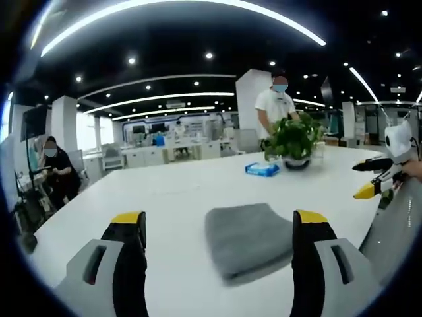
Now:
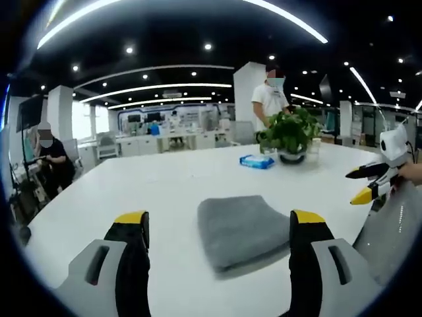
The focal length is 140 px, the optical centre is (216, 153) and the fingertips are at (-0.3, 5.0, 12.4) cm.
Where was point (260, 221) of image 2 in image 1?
[266, 228]
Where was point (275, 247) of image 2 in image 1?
[281, 253]
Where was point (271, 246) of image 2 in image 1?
[277, 252]
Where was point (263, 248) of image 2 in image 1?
[269, 255]
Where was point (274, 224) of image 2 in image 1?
[280, 230]
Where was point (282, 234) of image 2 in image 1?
[288, 240]
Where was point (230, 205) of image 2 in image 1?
[236, 213]
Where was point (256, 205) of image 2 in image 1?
[263, 212]
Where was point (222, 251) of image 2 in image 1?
[229, 259]
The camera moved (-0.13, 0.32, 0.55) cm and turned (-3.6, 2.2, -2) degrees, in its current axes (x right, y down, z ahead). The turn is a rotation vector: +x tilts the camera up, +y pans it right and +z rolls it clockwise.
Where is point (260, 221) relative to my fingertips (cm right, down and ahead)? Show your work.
Match in image 1: (266, 228)
Lens distortion: too large to triangulate
Estimated depth ~ 25.3 cm
Right of the camera ~ 9.0 cm
Down from the camera ~ 13.9 cm
Offset = (right, down, depth) - fingertips = (9.0, 13.9, 25.3) - (-0.3, 5.0, 12.4) = (9.3, 8.9, 12.9) cm
Between the fingers? no
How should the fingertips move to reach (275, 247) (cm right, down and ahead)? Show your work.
Match in image 1: (281, 253)
Lens distortion: too large to triangulate
Estimated depth ~ 19.0 cm
Right of the camera ~ 10.6 cm
Down from the camera ~ 16.5 cm
Offset = (right, down, depth) - fingertips = (10.6, 16.5, 19.0) - (-0.3, 5.0, 12.4) = (10.9, 11.5, 6.6) cm
Between the fingers? no
